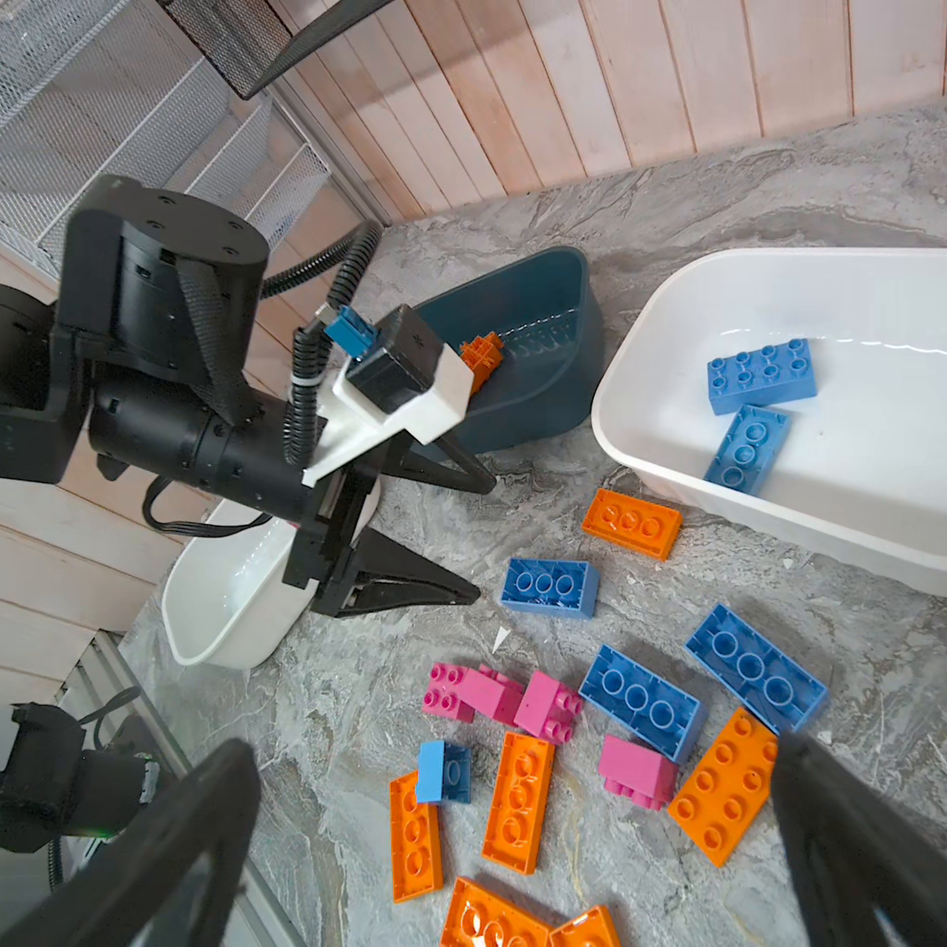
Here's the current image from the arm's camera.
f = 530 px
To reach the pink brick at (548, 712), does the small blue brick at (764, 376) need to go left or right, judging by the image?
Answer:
left
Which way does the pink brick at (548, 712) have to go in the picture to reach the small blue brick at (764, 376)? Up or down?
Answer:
up
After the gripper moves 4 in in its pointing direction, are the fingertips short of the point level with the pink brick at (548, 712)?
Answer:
yes
